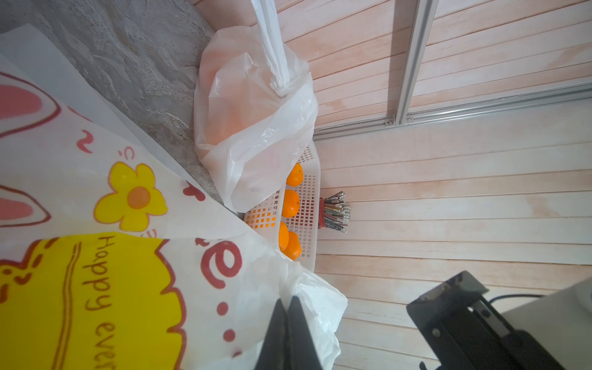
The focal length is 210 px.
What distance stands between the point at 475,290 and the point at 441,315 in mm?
33

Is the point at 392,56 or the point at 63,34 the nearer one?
the point at 63,34

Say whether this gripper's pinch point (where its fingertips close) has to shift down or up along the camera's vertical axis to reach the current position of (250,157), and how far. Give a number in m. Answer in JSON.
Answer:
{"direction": "up", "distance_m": 0.090}

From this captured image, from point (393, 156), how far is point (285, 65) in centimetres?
63.0

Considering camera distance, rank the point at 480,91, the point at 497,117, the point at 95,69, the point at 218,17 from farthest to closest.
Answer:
the point at 497,117 → the point at 480,91 → the point at 218,17 → the point at 95,69

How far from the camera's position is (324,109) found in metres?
0.70

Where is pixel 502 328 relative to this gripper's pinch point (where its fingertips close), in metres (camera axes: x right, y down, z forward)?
(0.164, 0.050, 0.065)

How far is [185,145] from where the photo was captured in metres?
0.32

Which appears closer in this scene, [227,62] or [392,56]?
[227,62]

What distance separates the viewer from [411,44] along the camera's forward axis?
0.42 metres

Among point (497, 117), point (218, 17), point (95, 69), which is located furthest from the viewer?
point (497, 117)

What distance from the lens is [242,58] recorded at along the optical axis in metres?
0.28

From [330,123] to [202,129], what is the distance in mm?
567

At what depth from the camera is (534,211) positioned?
594mm

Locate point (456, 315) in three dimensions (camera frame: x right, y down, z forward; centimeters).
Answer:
(13.8, 9.8, 17.2)

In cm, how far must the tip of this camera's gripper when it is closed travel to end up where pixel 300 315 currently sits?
1.7

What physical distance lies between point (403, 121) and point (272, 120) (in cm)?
62.4

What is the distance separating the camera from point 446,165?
0.68m

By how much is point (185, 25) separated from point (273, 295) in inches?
15.51

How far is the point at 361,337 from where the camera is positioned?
2.301 ft

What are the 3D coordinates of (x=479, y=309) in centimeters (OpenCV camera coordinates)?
(15.6, 9.3, 17.0)

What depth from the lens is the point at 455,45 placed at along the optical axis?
1.551 feet

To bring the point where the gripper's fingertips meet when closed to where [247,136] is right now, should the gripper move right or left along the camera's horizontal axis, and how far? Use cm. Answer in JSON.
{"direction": "left", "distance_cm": 5.4}

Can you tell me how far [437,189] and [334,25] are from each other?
56.6 cm

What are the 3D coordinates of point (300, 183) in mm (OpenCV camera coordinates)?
(31, -16, 659)

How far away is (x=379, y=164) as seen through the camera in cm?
75.2

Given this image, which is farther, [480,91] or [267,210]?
[480,91]
